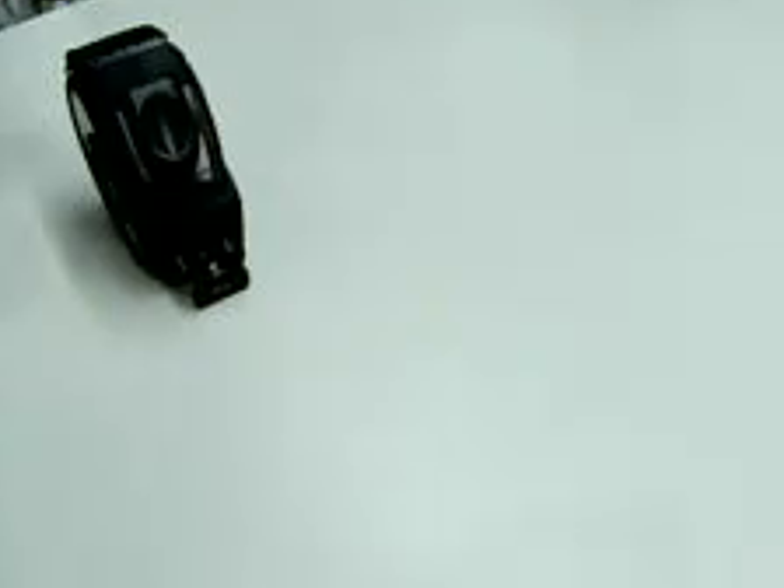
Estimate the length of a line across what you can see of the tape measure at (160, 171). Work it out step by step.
Physical span ≈ 11.1 cm
Edges: (115, 37), (205, 306)
Apparent span = √((205 − 115)² + (306 − 37)²) = 284 px
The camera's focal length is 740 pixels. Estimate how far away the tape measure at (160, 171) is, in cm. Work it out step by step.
Distance = focal length × physical span ÷ apparent span = 740 × 11.1 ÷ 284 = 28.9 cm
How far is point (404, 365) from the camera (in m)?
0.249
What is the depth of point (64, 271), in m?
0.300
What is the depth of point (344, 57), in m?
0.424
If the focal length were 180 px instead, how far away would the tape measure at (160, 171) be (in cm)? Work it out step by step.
Distance = focal length × physical span ÷ apparent span = 180 × 11.1 ÷ 284 = 7.0 cm
